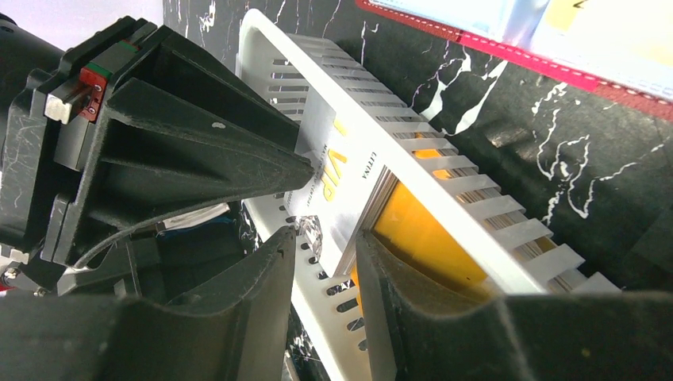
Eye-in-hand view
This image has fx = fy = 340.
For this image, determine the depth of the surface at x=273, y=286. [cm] It's about 9.3 cm away.
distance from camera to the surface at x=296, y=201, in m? About 0.182 m from the camera.
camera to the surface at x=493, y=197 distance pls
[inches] About 3.9 in.
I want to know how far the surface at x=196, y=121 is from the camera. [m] I'd estimate 0.125 m.
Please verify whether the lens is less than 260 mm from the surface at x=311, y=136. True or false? true
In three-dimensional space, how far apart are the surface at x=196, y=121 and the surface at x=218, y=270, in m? roughly 0.268 m
